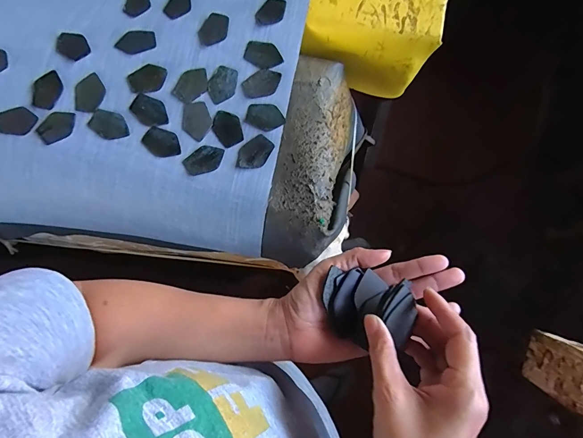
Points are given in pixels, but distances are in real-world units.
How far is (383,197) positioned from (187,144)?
86.6 centimetres

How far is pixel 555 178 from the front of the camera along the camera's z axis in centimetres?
101.8

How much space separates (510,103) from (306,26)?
0.93 meters

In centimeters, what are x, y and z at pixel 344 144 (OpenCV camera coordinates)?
(8.1, -11.5, 52.4)

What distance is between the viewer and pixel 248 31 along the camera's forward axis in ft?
1.62

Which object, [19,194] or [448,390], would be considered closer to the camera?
[448,390]

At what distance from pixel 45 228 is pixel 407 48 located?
617 millimetres

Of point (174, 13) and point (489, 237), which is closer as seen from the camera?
point (174, 13)

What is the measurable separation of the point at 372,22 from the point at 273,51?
14.9cm

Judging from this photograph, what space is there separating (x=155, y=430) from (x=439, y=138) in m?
1.32

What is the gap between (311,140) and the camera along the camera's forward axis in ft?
1.54

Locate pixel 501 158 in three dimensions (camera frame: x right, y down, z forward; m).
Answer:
(0.707, -0.204, 1.150)

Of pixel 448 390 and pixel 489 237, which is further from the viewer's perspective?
pixel 489 237

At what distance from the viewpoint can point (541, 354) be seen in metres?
0.28

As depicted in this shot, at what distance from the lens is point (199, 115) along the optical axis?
18.76 inches

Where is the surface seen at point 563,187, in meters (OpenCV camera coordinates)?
(0.800, -0.094, 1.005)

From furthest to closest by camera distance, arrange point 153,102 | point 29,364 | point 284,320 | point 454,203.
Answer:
point 454,203 → point 153,102 → point 284,320 → point 29,364

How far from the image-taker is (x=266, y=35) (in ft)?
1.62

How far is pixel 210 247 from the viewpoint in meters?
0.52

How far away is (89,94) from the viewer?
0.47m

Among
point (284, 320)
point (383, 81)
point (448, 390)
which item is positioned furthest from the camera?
point (383, 81)

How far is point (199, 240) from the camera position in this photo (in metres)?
0.52

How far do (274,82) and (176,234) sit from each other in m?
0.27
